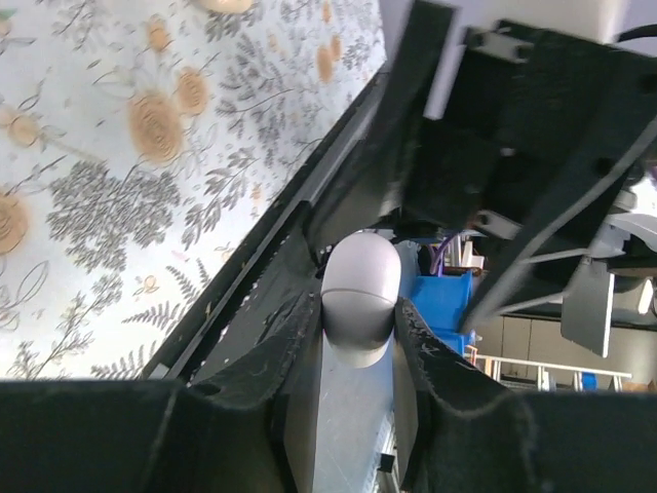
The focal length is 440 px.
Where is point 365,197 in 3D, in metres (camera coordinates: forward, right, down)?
(0.196, 0.017, -0.022)

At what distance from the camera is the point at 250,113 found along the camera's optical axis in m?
0.358

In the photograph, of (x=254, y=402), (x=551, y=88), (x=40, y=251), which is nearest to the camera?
(x=254, y=402)

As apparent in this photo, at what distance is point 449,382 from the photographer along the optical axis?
0.248 ft

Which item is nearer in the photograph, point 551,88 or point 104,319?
point 551,88

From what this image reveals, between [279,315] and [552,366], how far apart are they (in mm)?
4443

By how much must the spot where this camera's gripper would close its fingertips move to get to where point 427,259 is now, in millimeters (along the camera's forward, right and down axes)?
(798, 207, 8)

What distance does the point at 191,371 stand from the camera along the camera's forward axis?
31.0 cm

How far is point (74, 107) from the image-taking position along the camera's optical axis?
222mm

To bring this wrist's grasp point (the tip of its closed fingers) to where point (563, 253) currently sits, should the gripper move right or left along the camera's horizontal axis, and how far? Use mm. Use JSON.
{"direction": "right", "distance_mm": 90}

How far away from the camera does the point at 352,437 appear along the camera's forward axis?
1.991 ft

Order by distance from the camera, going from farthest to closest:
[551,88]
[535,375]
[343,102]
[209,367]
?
1. [535,375]
2. [343,102]
3. [209,367]
4. [551,88]

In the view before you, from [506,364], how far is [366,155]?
15.222 ft

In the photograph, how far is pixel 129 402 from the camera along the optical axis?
0.034m

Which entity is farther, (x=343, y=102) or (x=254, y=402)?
(x=343, y=102)

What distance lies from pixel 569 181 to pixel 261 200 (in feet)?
0.864

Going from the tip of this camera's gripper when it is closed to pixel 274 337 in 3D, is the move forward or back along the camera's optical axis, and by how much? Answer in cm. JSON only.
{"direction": "back", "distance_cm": 4.4}

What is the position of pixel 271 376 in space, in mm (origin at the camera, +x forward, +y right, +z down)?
(81, -10, 24)

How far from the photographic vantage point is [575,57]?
17.0 centimetres

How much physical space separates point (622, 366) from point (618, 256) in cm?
451.6

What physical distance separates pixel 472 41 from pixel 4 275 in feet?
0.757

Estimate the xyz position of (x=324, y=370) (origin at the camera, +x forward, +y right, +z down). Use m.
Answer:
(0.511, -0.003, 0.143)

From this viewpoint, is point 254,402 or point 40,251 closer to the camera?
point 254,402

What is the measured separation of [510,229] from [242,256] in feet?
0.709

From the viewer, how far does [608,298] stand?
37.36 inches

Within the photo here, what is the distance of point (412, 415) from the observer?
7.8 cm

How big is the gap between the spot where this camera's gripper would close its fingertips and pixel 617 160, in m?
0.109
